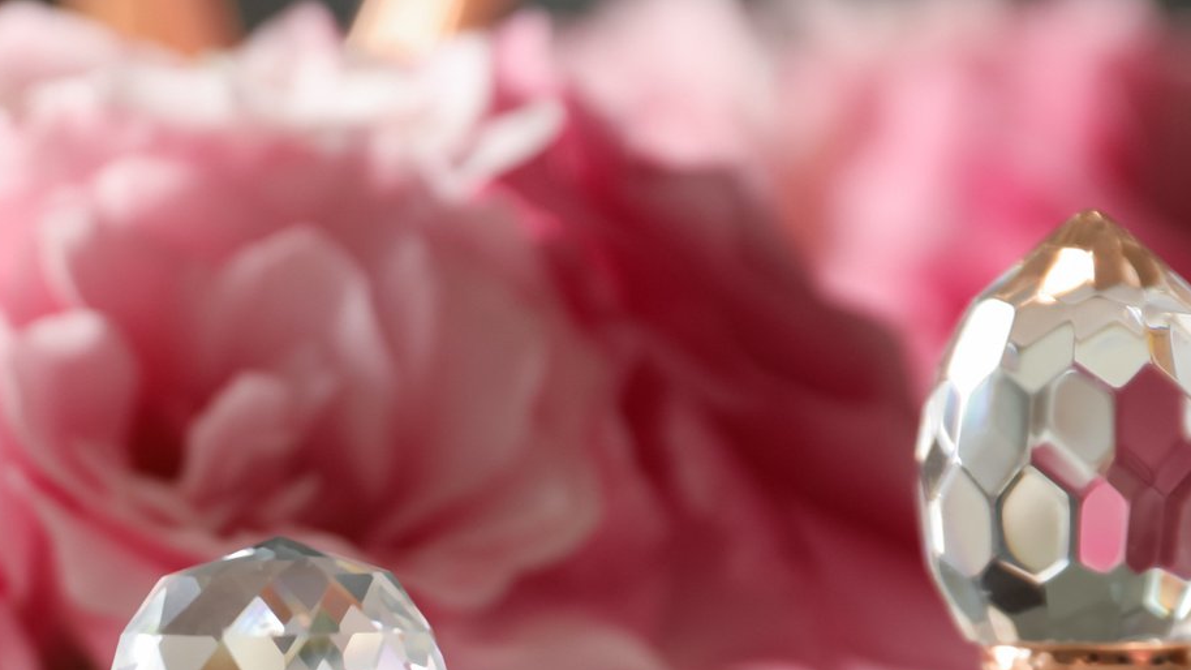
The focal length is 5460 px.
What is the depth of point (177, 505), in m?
0.495
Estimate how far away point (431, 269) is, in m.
0.503
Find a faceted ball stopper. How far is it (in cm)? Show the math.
Position in the image: (1088, 449)
Edges: (1075, 640), (1101, 217)
Size in pixels = sqrt((1101 - 1075)**2 + (640 - 217)**2) = 424 px
Actual size ~ 3.3 cm
Distance = focal length * actual size / size in pixels = 5460 * 3.3 / 424 = 42.5 cm
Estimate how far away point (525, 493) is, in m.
0.506
